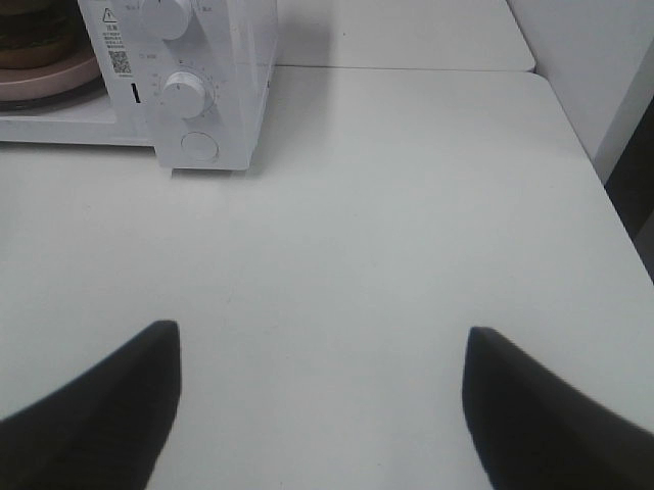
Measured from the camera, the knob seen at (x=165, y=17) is three hundred ninety-six millimetres away.
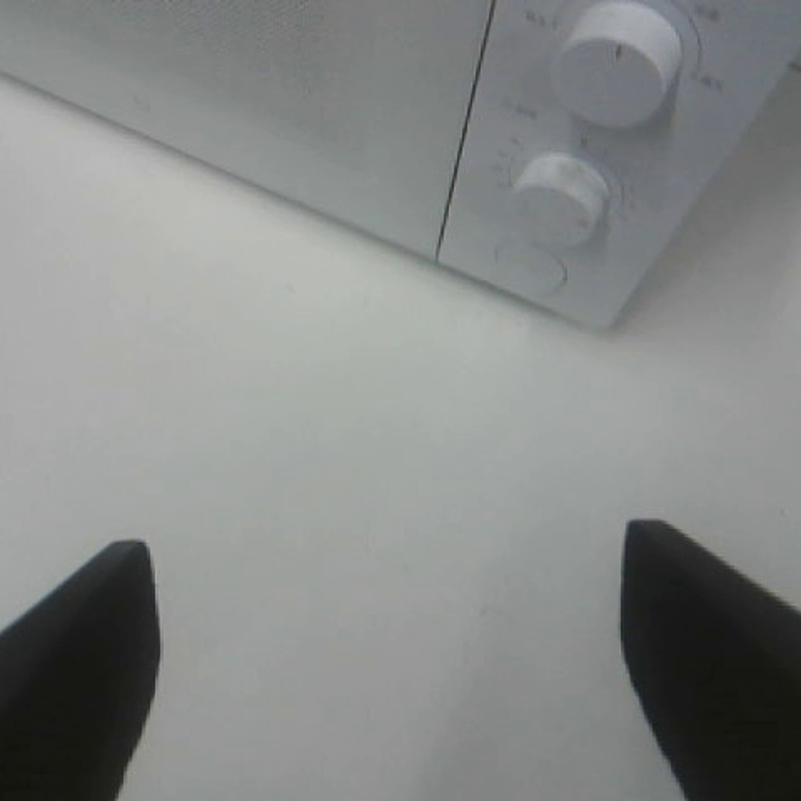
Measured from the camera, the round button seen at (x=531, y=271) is three hundred ninety-nine millimetres away.
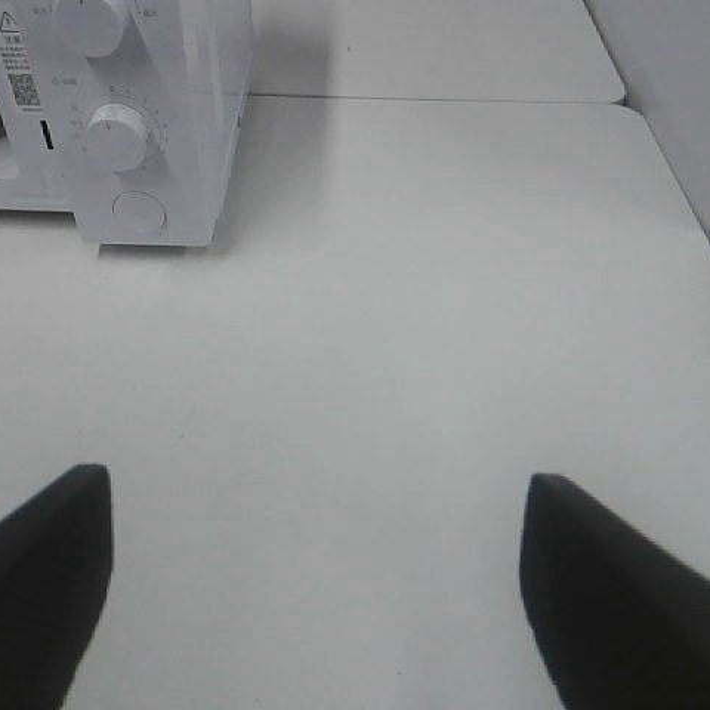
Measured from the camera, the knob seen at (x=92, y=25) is three hundred ninety-six millimetres away.
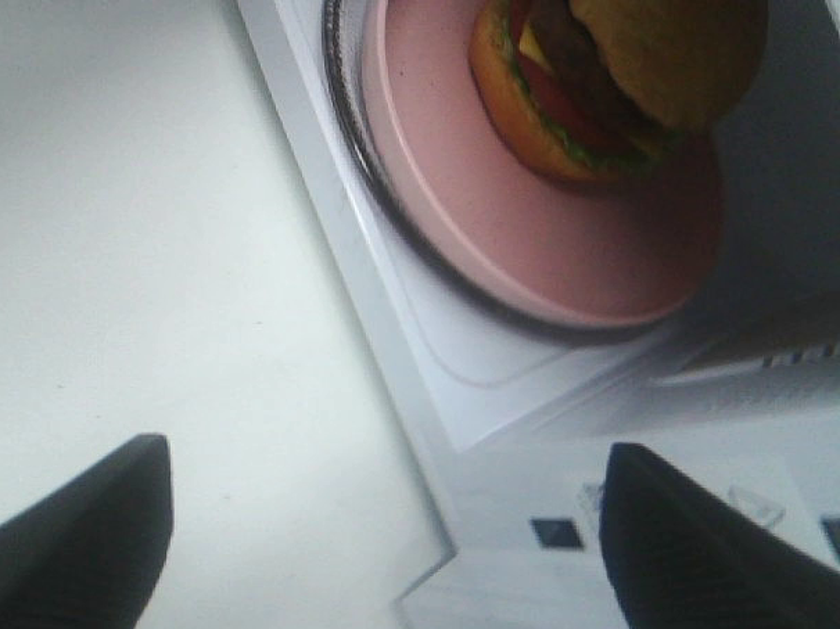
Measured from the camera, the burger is two hundred seventy-four millimetres away.
